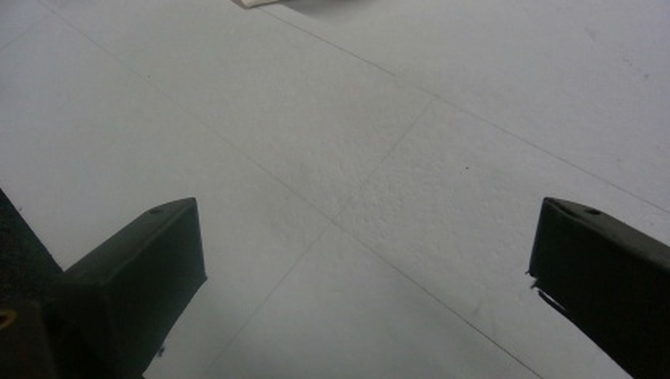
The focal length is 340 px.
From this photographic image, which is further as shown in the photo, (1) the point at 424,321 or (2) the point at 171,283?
(1) the point at 424,321

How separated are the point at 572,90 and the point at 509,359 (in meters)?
0.142

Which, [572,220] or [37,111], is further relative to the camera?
[37,111]

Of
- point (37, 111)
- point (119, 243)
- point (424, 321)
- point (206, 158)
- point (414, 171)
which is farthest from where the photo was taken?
point (37, 111)

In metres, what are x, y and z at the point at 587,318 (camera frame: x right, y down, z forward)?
(0.059, 0.030, 0.080)

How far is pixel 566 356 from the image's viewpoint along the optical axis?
0.440 feet

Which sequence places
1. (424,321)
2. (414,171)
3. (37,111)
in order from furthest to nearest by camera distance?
(37,111) > (414,171) > (424,321)

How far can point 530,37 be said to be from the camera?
201 mm

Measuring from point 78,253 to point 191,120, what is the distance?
0.315 ft

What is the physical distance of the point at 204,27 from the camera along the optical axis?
0.246 m

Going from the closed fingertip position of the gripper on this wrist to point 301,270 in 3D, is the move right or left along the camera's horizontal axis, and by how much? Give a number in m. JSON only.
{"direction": "left", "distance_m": 0.025}

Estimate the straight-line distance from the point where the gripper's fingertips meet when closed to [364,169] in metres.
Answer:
0.071

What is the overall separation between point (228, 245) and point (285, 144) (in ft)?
0.208

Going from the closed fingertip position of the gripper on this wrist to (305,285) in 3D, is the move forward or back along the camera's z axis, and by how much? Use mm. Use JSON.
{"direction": "forward", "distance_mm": 49}

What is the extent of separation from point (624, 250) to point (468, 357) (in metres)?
0.090

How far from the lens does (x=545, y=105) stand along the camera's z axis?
18.1cm

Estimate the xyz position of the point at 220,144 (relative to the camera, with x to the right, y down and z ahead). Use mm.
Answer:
(-67, -26, 201)

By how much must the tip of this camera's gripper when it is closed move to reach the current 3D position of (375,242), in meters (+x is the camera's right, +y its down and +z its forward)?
(0.011, 0.019, 0.052)

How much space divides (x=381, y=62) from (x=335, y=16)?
5.3 centimetres

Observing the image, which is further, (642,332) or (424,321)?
(424,321)

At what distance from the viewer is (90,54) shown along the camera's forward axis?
25.1cm

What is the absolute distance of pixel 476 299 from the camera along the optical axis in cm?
14.7

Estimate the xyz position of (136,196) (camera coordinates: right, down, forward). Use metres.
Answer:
(-0.113, 0.004, 0.195)

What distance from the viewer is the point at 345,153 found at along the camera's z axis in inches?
7.35

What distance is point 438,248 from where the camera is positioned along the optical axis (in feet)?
0.521

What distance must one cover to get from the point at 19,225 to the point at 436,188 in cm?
23.4

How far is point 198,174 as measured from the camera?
0.640ft
